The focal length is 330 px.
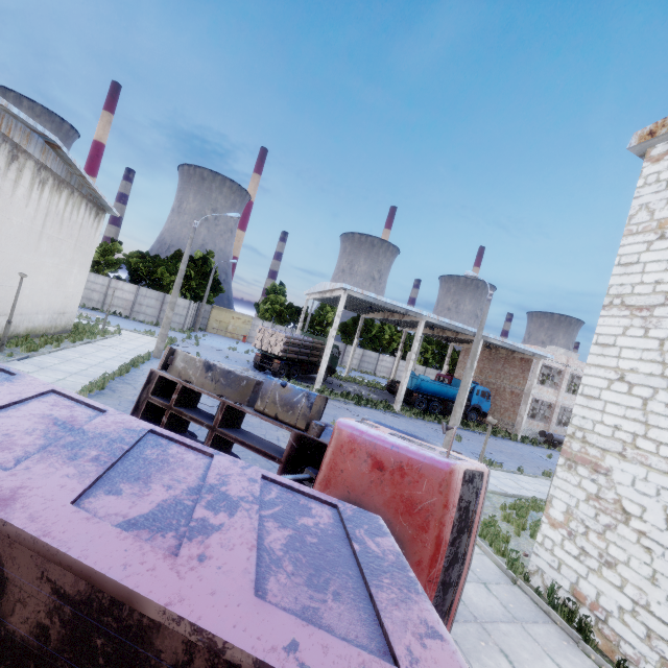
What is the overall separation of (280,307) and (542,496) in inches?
1934

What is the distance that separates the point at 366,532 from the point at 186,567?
3.99ft

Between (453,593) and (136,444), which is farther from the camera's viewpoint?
(453,593)

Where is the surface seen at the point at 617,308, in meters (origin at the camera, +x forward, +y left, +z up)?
(7.89, -6.69, 0.60)

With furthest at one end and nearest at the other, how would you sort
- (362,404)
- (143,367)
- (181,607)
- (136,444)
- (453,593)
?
1. (362,404)
2. (143,367)
3. (453,593)
4. (136,444)
5. (181,607)

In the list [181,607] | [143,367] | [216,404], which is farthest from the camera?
[143,367]

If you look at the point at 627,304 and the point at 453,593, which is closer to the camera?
the point at 453,593

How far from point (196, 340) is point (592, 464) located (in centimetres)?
3003

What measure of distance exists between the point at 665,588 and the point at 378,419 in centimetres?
1633

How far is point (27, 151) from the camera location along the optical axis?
1306 centimetres

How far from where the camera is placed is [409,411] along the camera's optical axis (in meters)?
25.7

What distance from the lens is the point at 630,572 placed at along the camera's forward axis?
6383mm

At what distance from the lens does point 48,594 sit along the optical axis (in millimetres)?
3086

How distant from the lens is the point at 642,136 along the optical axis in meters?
8.14

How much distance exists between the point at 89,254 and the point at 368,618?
2508 cm

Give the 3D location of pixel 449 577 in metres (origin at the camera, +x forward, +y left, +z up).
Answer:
(4.78, -1.65, -3.49)

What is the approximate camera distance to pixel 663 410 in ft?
21.6

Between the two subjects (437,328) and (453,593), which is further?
(437,328)

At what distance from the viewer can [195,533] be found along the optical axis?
183cm

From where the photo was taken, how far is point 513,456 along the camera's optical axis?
22.4 meters

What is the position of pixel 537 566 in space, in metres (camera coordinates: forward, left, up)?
(8.00, -4.86, -5.56)

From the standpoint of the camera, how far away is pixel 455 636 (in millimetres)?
5789

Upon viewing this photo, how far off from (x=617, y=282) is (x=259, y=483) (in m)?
9.52
